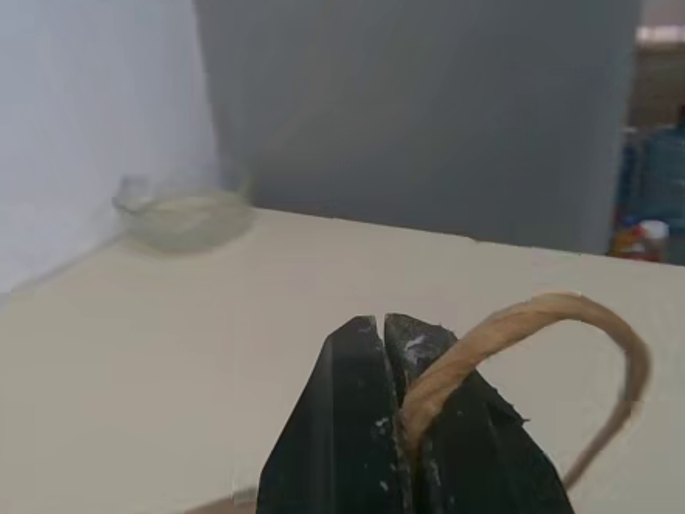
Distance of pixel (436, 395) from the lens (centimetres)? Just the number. 6.8
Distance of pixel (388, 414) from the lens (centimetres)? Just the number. 6.6
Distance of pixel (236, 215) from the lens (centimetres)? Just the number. 69.8
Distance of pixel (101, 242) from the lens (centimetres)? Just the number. 69.0
